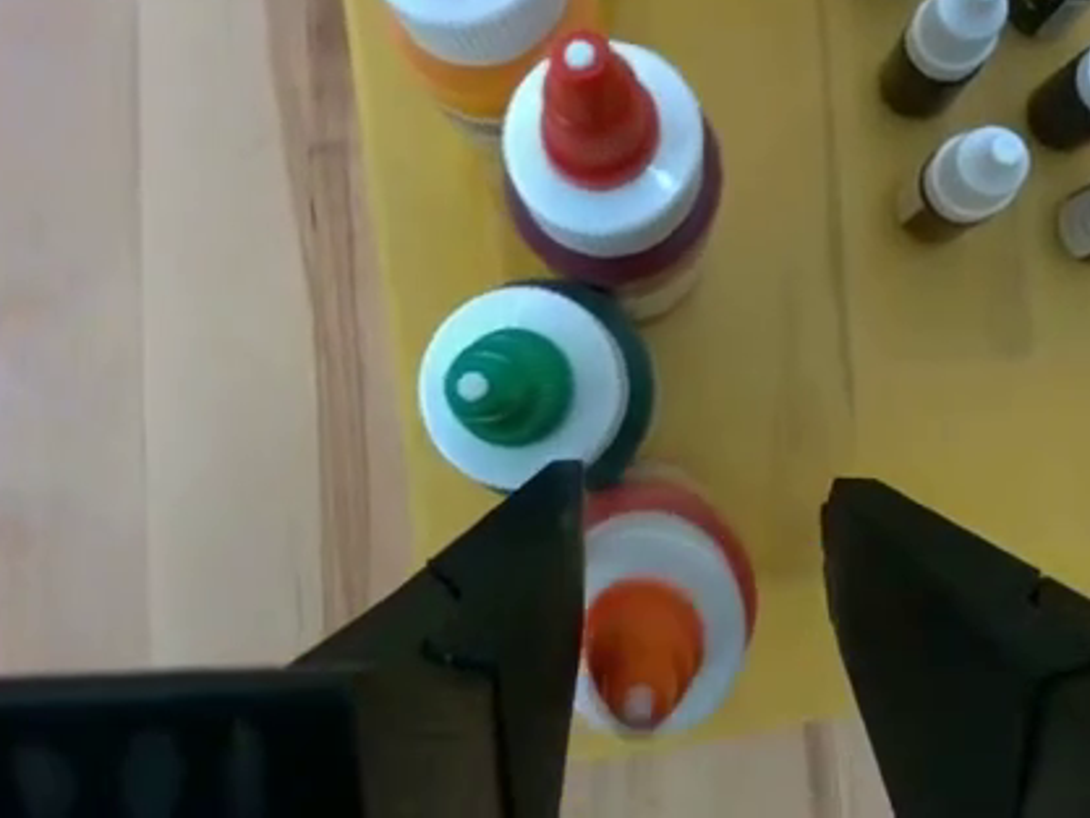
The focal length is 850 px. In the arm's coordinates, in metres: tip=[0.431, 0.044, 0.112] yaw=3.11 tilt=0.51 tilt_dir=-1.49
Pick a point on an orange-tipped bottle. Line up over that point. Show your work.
Orange-tipped bottle: pixel (649, 623)
Spot straight below the gripper: (705, 496)
Error right in the image ≈ -0.009 m
Error up in the image ≈ -0.015 m
Image right, in the arm's axes = (cos(yaw), sin(yaw)) = (cos(3.11), sin(3.11)) = (-1.000, 0.032)
Image up, in the arm's axes = (-sin(yaw), cos(yaw)) = (-0.032, -1.000)
Move = error right * image right + error up * image up = -0.009 * (-1.000, 0.032) + (-0.015) * (-0.032, -1.000) = (0.009, 0.015) m
New position = tip + move = (0.431, 0.044) + (0.009, 0.015) = (0.440, 0.059) m
Distance to move = sqrt(0.009^2 + 0.015^2) = 0.017 m
Lined up to begin with (within 0.02 m)? 0.017 < 0.02, so yes
